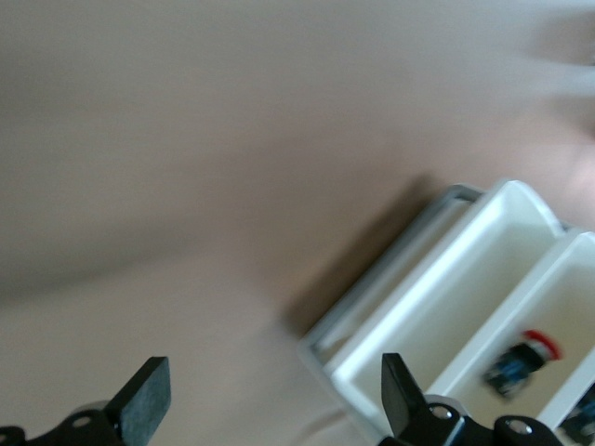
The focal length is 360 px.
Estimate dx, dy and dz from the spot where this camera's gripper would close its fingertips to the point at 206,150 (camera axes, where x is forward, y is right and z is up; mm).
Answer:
(96, -57, 118)

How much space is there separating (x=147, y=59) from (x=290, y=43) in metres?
0.100

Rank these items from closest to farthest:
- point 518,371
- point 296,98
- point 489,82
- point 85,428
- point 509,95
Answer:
point 85,428, point 296,98, point 518,371, point 489,82, point 509,95

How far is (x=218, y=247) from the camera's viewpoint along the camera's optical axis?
306 mm

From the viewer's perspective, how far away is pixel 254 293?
35.6 centimetres

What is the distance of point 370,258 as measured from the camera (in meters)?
0.437

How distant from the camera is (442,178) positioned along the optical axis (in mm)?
444

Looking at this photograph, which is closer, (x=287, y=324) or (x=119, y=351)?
(x=119, y=351)

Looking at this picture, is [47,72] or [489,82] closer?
[47,72]

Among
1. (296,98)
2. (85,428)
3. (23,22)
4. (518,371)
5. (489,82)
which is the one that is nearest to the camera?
(85,428)

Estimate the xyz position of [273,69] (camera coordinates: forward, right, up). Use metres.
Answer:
(0.259, -0.019, 0.114)

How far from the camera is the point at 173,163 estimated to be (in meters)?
0.251

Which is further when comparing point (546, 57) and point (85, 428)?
point (546, 57)

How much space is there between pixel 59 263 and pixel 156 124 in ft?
0.371

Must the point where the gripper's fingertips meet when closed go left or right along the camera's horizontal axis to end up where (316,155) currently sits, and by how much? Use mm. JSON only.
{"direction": "right", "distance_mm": 25}

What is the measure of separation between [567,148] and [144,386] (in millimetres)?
739

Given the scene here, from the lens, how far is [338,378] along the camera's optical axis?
325 mm

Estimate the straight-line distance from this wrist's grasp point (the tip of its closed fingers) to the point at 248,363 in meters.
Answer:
0.260

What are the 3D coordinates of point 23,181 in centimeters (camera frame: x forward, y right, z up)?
(20.7, -16.0, 2.6)

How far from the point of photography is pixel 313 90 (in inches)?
11.26

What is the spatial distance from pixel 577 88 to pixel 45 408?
750 millimetres

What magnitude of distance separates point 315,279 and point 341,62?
22.0cm

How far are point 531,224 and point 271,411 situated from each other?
386 mm

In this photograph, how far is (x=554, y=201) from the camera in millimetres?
699

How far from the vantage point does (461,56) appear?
36.1 centimetres

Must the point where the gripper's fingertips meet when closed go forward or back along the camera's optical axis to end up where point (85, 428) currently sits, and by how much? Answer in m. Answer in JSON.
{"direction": "back", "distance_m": 0.064}

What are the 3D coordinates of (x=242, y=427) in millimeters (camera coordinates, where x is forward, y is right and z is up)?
(456, -74, -256)
